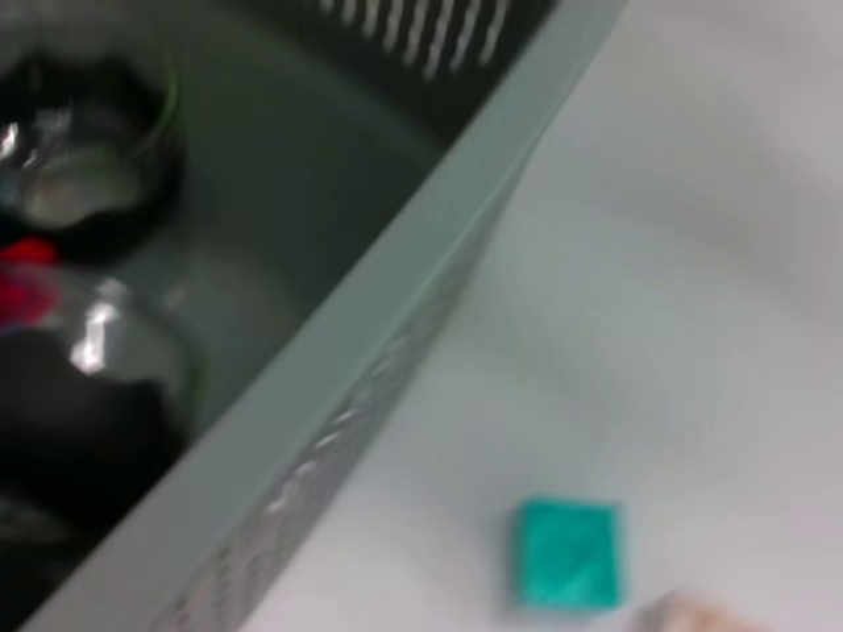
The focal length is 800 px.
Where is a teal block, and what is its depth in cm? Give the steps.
Location: (568, 552)
Endpoints: (510, 554), (622, 558)
Apparent size = √((622 − 510)² + (558 − 554)²) = 112 px
Real size ≈ 3.5 cm
Depth = focal length × real size / apparent size = 800 × 3.5 / 112 = 25.0 cm
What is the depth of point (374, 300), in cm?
10.9
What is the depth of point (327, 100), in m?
0.33
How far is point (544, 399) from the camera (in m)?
0.29
